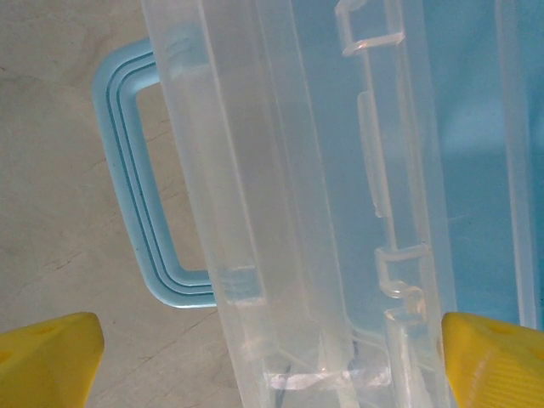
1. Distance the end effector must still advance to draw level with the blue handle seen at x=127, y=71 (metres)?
0.085 m.
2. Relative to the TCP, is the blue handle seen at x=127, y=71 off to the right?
No.
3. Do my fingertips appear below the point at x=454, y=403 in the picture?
No.
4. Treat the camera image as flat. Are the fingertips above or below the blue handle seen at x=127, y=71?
Below.
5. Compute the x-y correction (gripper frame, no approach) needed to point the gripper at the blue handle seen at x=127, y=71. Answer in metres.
Left 0.060 m, up 0.061 m.
